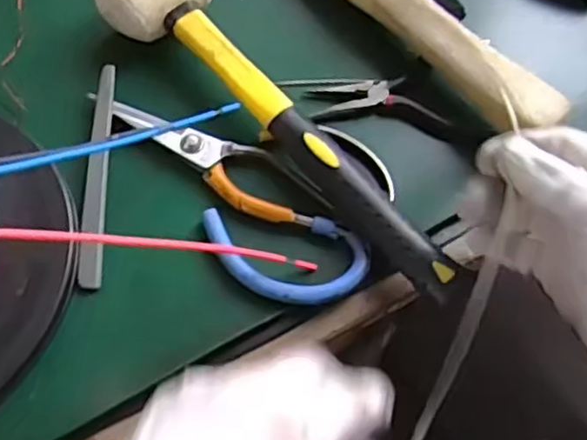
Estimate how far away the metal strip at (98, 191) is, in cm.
38.3
